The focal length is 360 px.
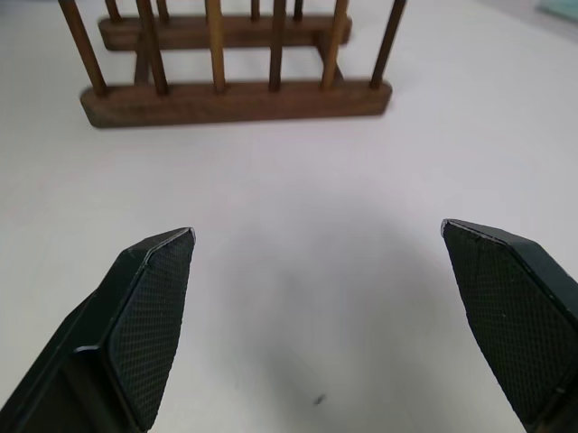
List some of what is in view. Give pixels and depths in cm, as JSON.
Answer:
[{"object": "rack", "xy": [236, 94], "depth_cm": 23.7}]

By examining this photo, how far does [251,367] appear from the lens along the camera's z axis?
0.148 metres

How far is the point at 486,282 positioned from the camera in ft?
0.267

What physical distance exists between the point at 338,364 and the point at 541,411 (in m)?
0.095

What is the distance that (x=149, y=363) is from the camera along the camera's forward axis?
70 millimetres

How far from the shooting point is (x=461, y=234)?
0.092m

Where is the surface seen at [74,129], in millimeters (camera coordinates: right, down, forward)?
(-140, -57, 236)

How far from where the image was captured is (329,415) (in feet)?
0.459

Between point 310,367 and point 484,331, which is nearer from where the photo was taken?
point 484,331

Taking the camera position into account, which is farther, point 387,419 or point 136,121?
point 136,121

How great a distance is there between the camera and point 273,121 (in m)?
0.251

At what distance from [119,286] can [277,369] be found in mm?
102

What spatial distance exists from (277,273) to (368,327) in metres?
0.049

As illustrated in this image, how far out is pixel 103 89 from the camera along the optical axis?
225mm

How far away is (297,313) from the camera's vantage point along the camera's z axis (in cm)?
16.4

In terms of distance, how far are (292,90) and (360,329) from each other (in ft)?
0.542

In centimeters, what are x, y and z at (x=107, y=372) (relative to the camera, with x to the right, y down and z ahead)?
(-2.9, 2.6, 5.8)
